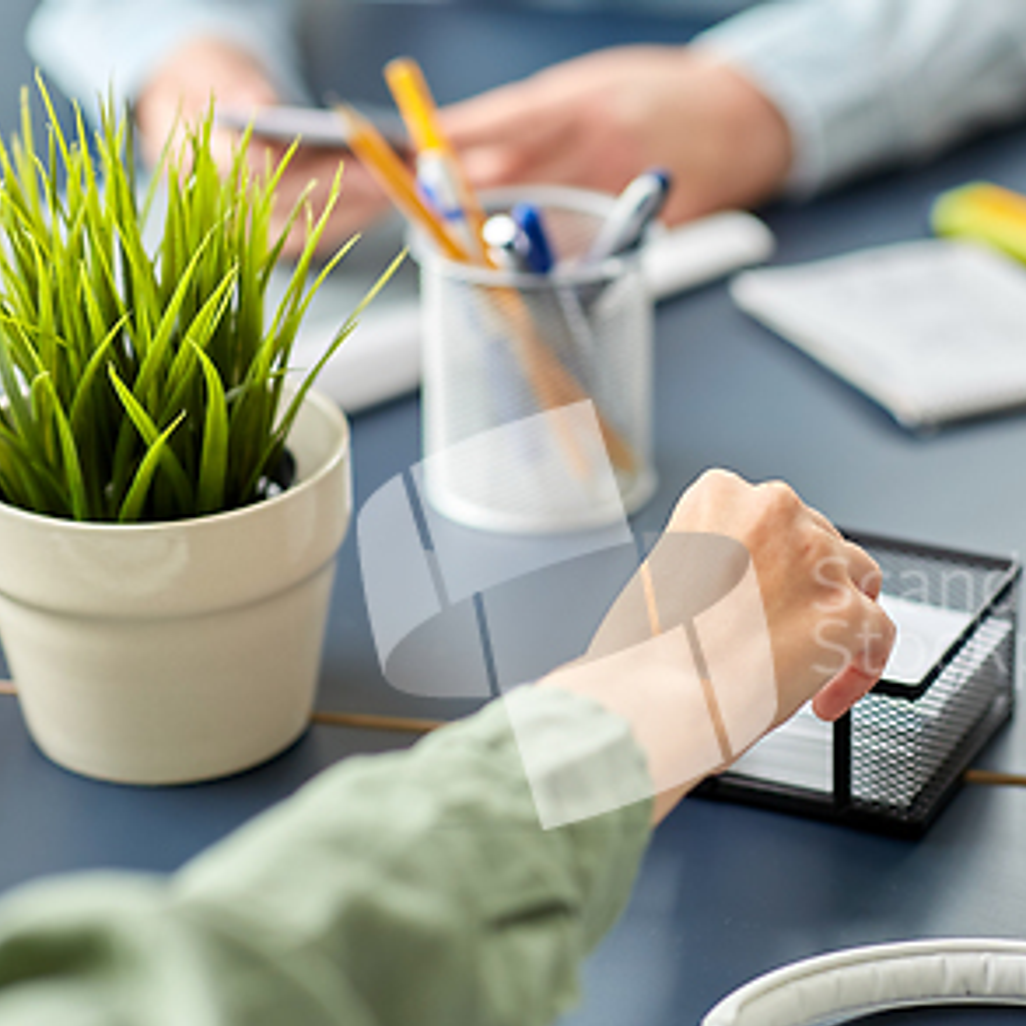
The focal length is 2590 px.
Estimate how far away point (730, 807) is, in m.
0.789
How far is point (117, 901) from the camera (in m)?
0.526
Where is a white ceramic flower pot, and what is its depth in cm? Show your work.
Location: (166, 618)
Endpoints: (5, 656), (330, 579)
Size in the image = √((330 - 5)² + (656 - 579)²) = 334 px
True size ≈ 9.9 cm
Distance = focal length · true size / size in the image = 2590 · 9.9 / 334 = 76.8 cm
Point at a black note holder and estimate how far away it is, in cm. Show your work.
Location: (919, 716)
Endpoints: (835, 821), (1006, 558)
Size in the image = √((1006 - 835)² + (821 - 558)²) = 314 px
True size ≈ 9.4 cm
Distance = focal length · true size / size in the image = 2590 · 9.4 / 314 = 77.5 cm
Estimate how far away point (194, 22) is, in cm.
130.0
